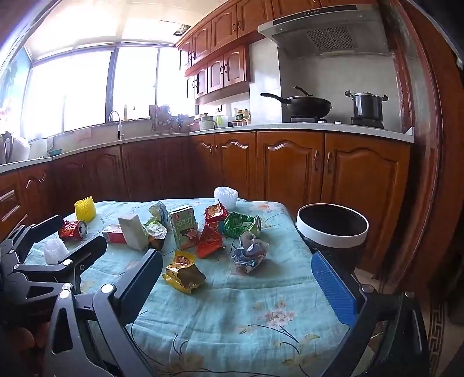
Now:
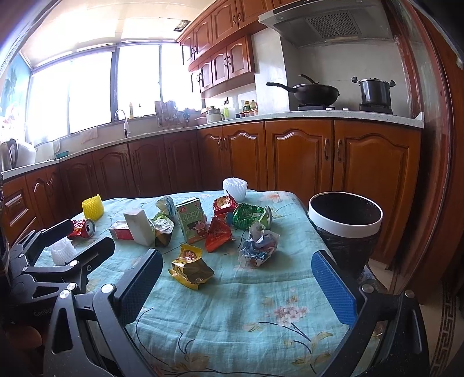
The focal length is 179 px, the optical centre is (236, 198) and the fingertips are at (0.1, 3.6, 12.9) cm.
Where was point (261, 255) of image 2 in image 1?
[251, 262]
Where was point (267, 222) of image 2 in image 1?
[257, 232]
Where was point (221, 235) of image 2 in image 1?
[213, 243]
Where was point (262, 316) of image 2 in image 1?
[253, 319]
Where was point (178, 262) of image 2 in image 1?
[172, 266]
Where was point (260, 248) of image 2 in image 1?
[250, 255]
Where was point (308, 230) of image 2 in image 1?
[296, 239]
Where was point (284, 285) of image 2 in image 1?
[273, 291]
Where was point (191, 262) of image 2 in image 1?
[184, 267]
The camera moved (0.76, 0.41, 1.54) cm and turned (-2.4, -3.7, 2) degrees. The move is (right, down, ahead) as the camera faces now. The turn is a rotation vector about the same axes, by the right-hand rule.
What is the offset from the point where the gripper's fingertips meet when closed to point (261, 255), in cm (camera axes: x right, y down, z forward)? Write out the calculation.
Match in image 1: (251, 262)
Lens distortion: small
Without the rotation = (251, 262) rotated by (2.4, 3.7, -2) degrees = (265, 253)
Shift in x = 265 - 261 = 4 px, too small to triangulate
Depth by eye ~ 26.6 cm
Right of the camera ~ 4.0 cm
Down from the camera ~ 8.8 cm
Offset = (right, down, depth) - fingertips = (4.0, 8.8, 26.6) - (0.1, 3.6, 12.9) = (3.9, 5.2, 13.7) cm
Is that point where the fingertips would close? no
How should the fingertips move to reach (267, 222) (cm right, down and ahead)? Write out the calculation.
Match in image 1: (257, 232)
Lens distortion: small
Without the rotation = (257, 232) rotated by (2.4, 3.7, -2) degrees = (270, 224)
Shift in x = 270 - 267 = 3 px, too small to triangulate
Depth by eye ~ 36.0 cm
Right of the camera ~ 6.4 cm
Down from the camera ~ 5.0 cm
Offset = (right, down, depth) - fingertips = (6.4, 5.0, 36.0) - (0.1, 3.6, 12.9) = (6.3, 1.4, 23.1) cm
Is that point where the fingertips would close? no
